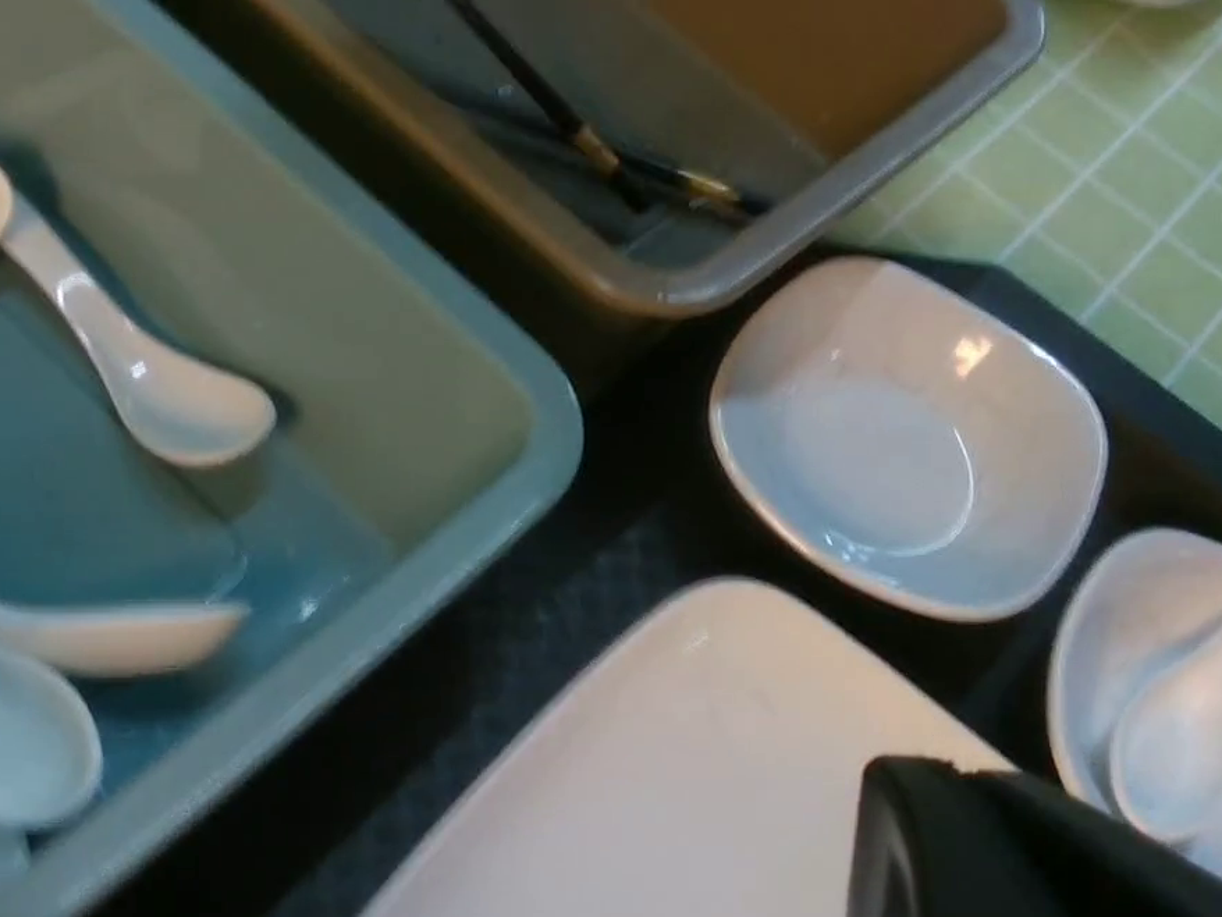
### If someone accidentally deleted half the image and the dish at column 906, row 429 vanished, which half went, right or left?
right

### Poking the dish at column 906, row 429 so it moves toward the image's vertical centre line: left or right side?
right

